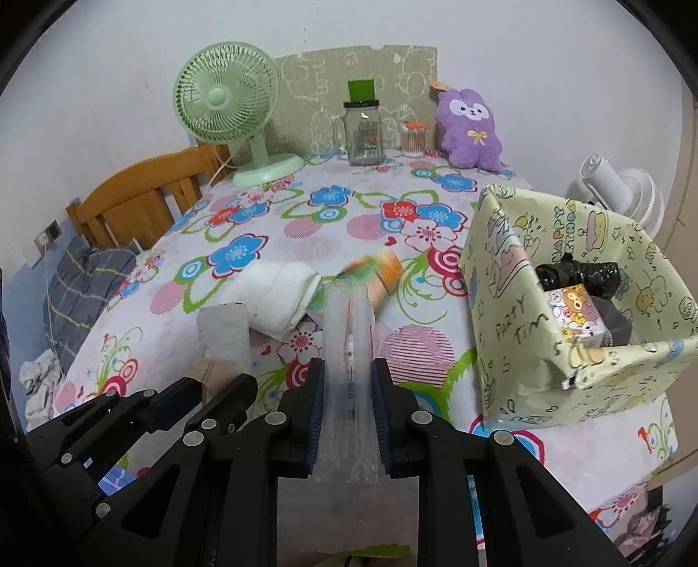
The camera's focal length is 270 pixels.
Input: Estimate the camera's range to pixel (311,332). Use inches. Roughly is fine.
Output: ~9 in.
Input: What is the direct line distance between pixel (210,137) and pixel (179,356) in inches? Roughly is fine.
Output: ~17 in.
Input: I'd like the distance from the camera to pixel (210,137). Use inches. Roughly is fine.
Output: ~16 in.
